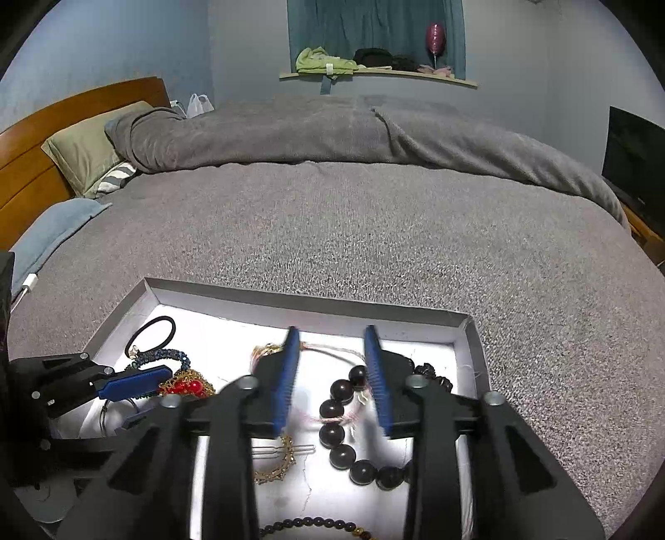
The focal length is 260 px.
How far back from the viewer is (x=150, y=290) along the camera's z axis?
8.59 inches

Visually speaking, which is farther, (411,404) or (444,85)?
(444,85)

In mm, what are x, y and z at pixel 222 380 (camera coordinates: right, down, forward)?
(-77, 77, 162)

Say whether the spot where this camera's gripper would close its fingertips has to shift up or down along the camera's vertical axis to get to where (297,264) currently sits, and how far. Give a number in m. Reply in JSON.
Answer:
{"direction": "up", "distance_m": 0.045}

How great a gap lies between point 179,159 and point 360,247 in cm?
73.1

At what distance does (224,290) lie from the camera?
0.628 ft

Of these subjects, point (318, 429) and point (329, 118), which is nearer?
point (318, 429)

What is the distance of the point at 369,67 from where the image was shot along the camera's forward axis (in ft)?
4.999

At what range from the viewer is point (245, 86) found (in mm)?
1683

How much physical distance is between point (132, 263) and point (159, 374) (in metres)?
0.244

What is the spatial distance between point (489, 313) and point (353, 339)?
0.396 feet

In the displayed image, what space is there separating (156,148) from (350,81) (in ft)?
5.318

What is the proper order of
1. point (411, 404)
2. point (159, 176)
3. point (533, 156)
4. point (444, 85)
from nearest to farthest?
point (411, 404) < point (533, 156) < point (159, 176) < point (444, 85)

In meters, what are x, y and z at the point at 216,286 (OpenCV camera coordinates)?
(-0.090, 0.011, 0.192)

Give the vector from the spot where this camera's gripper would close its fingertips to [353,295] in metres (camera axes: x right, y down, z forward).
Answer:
(0.020, -0.017, 0.093)

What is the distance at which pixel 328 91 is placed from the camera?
1.672m

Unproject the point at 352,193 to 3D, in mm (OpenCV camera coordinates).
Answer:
(37, -128, 399)

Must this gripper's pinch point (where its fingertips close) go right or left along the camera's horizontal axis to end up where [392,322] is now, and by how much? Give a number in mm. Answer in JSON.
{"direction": "right", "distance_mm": 42}

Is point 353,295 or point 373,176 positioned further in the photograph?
point 373,176

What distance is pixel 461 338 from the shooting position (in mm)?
151

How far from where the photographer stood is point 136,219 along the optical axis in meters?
0.421

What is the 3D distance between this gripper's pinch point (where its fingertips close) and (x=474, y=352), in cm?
8.8

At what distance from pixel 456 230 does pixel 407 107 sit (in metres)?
0.806

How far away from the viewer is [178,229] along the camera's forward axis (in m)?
0.357

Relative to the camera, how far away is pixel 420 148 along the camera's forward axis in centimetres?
48.8

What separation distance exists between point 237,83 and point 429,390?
245.4cm

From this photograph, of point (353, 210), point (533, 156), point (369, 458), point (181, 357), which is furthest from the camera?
point (533, 156)
